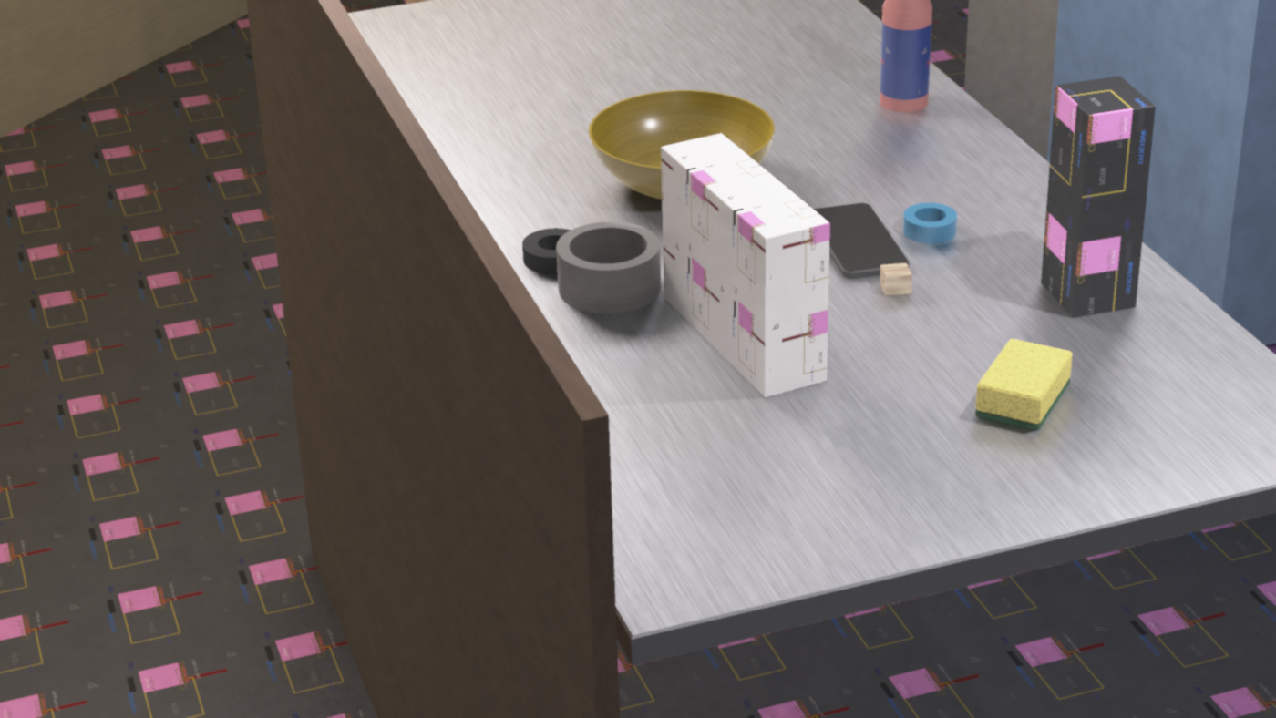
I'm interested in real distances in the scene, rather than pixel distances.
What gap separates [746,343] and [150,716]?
1.24 meters

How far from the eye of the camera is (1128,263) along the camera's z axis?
217.8cm

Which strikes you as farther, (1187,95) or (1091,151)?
(1187,95)

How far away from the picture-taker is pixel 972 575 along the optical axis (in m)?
1.87

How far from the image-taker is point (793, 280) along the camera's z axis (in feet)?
6.67

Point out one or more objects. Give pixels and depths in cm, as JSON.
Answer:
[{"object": "box", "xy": [1096, 195], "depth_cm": 212.9}]

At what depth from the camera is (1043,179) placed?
8.024ft

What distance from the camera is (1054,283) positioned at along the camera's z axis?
7.281 ft

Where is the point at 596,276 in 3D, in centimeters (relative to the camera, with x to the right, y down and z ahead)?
(-4.0, -7.9, 220.1)

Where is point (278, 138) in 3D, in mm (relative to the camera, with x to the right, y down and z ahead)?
(-441, -270, 2823)

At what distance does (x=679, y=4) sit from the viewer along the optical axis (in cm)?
289.6

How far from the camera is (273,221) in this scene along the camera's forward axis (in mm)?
3004

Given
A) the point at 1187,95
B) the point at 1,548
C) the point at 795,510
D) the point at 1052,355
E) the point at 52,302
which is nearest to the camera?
the point at 795,510

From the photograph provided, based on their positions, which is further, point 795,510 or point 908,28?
point 908,28

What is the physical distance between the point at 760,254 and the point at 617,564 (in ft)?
1.06

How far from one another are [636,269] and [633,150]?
1.050 feet

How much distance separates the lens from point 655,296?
2.24 meters

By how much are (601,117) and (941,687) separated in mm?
963
